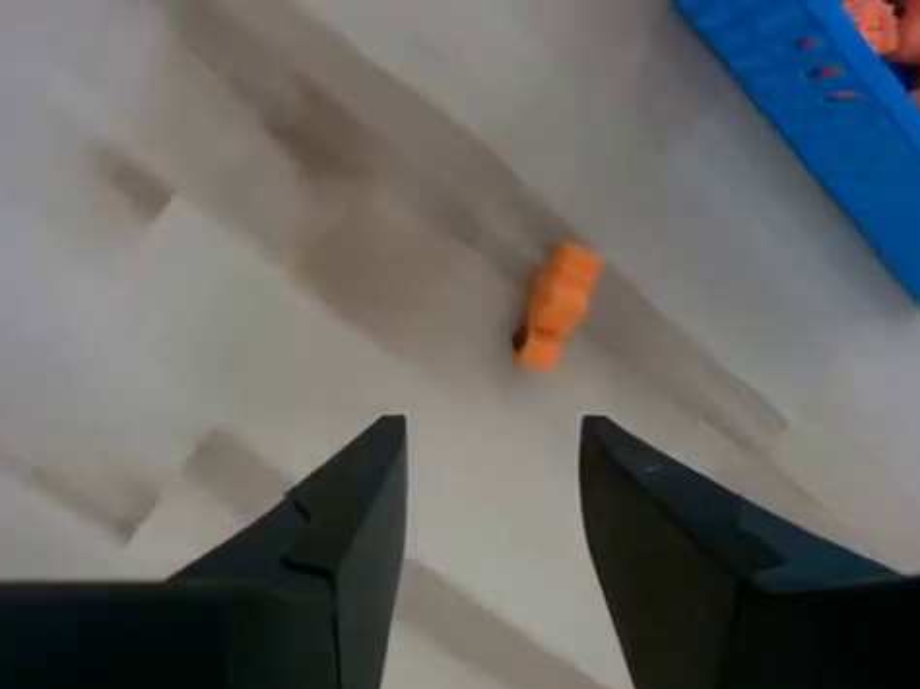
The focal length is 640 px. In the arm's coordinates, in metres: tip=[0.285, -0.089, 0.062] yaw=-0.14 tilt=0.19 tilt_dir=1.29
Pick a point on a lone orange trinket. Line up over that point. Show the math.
Lone orange trinket: pixel (552, 307)
Where the gripper would land: (478, 369)
Error right in the image ≈ 0.018 m
Error up in the image ≈ 0.019 m
Image right, in the arm's axes = (cos(yaw), sin(yaw)) = (cos(-0.14), sin(-0.14)) = (0.990, -0.140)
Image up, in the arm's axes = (-sin(yaw), cos(yaw)) = (0.140, 0.990)
Move = error right × image right + error up × image up = 0.018 × (0.990, -0.140) + 0.019 × (0.140, 0.990) = (0.020, 0.016) m
Goal = tip + move = (0.285, -0.089) + (0.020, 0.016) = (0.305, -0.073) m
Length of the move = √(0.020² + 0.016²) = 0.026 m
Lined up before the move (within 0.02 m)? 0.026 ≥ 0.02, so no
